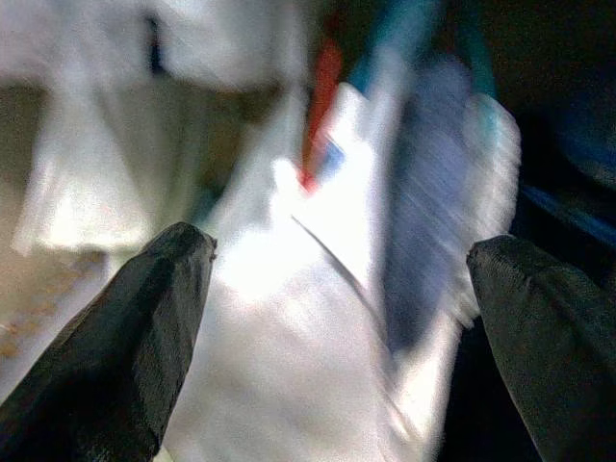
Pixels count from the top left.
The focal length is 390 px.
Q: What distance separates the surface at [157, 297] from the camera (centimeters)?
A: Around 7 centimeters.
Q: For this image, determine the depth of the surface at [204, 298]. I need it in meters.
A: Around 0.10 meters.
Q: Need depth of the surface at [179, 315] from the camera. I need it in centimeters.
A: Around 8 centimeters.
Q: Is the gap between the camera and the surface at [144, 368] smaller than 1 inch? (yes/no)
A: No.
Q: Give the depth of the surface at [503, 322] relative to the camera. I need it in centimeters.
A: Around 9 centimeters.
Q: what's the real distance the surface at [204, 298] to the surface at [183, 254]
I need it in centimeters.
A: Around 2 centimeters.
